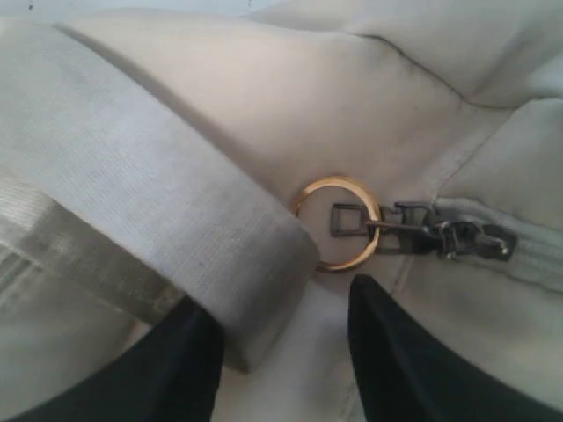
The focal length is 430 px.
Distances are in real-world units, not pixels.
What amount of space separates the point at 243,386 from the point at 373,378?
4.7 centimetres

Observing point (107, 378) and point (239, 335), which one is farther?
point (239, 335)

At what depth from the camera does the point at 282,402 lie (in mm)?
128

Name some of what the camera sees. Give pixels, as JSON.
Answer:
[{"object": "gold ring", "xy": [336, 221]}, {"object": "webbing strap", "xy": [132, 192]}]

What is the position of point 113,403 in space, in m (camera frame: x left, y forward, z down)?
(0.024, 0.063, 0.031)

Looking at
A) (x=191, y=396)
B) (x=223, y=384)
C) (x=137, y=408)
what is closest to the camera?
(x=137, y=408)

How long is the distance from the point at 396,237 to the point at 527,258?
4.1 centimetres

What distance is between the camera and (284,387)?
5.06 inches

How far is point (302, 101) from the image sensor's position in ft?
0.493

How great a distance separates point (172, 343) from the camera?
8.2cm

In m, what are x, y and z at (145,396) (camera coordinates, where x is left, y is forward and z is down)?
(0.020, 0.065, 0.031)

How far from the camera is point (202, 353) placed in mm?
91

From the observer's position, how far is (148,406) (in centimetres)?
6.2

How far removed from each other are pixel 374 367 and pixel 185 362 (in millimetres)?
41

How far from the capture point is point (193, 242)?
9.7cm

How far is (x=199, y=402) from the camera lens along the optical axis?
90 mm

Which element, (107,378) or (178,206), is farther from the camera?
(178,206)

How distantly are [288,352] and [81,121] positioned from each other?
86 millimetres
